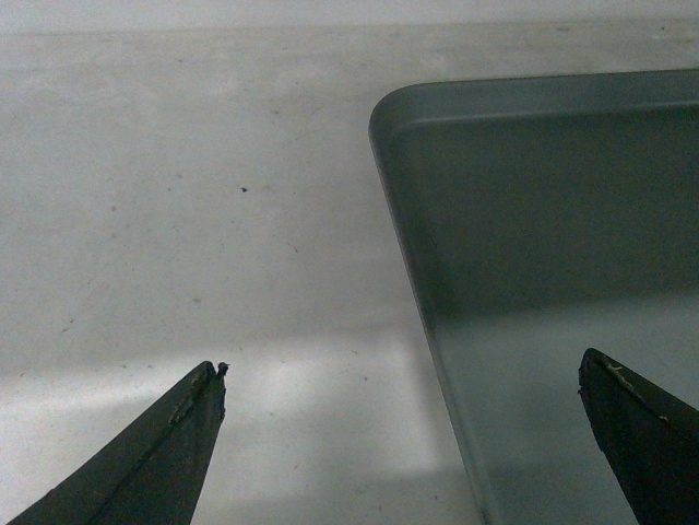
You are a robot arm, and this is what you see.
- Depth of point column 310, row 486 from the viewer?
- 125 mm
- Depth of point column 186, row 436 from the viewer?
- 82 mm
- Depth of point column 43, row 447 from the viewer?
- 128 mm
